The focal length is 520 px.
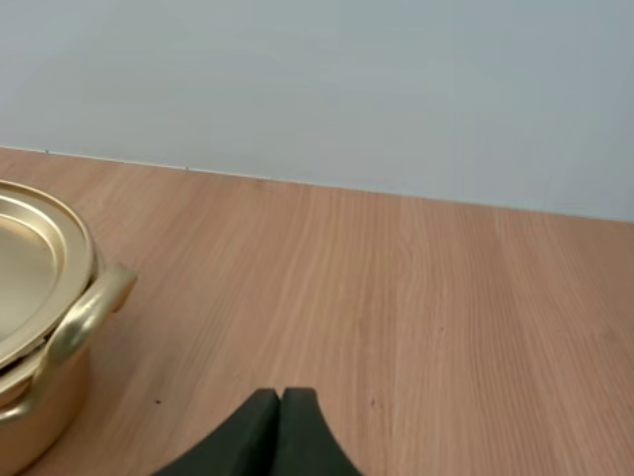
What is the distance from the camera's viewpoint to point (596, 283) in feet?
1.243

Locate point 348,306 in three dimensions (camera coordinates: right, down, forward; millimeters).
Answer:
(21, 46, 343)

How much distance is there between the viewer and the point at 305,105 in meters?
0.453

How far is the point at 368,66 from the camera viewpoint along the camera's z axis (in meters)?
0.427

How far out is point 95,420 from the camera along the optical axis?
10.16 inches

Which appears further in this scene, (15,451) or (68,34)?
(68,34)

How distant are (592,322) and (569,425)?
99 mm

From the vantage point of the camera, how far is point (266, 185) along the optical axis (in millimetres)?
485

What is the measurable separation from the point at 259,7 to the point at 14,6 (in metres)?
0.203

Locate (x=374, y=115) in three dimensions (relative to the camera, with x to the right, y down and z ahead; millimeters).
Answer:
(49, -104, 448)

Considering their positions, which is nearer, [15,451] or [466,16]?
[15,451]

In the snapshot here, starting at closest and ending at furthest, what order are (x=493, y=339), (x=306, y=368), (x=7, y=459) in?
(x=7, y=459)
(x=306, y=368)
(x=493, y=339)

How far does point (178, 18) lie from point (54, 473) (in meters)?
0.343

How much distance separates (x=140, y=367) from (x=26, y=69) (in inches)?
12.77

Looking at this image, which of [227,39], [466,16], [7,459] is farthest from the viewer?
[227,39]

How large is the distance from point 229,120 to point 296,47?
0.289 ft

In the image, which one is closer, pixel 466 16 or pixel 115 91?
pixel 466 16

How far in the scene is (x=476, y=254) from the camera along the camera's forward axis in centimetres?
40.6

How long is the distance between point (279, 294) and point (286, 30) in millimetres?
214

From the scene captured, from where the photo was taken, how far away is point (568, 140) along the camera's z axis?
17.10 inches

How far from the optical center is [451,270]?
38.4 centimetres

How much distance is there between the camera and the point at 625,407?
0.911 ft

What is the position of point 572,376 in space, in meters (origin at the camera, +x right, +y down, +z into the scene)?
(0.151, 0.082, 0.296)
